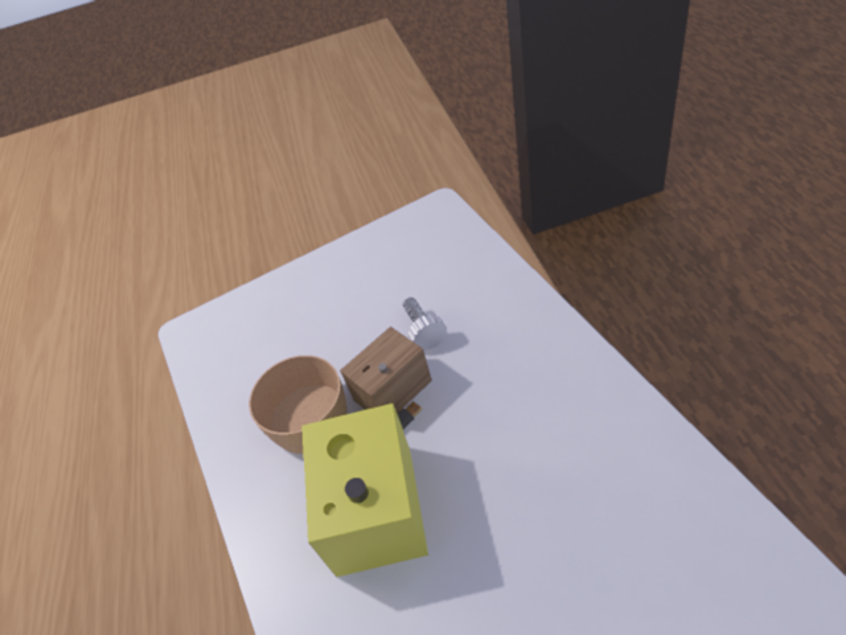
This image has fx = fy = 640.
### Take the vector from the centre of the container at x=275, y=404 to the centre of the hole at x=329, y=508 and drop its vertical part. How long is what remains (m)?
0.141 m

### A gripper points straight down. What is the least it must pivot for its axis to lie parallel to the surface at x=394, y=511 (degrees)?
90°

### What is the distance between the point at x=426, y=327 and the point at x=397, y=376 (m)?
0.071 m

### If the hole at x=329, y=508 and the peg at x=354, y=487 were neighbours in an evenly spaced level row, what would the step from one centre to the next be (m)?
0.024 m

